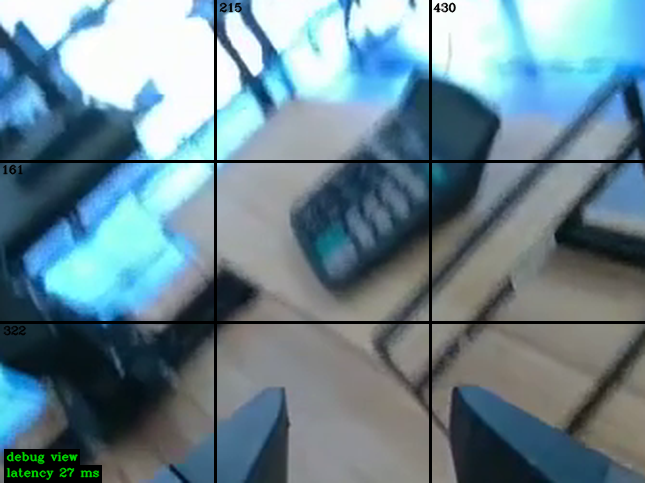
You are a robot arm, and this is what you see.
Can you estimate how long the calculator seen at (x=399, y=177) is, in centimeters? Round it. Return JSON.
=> {"estimate_cm": 14}
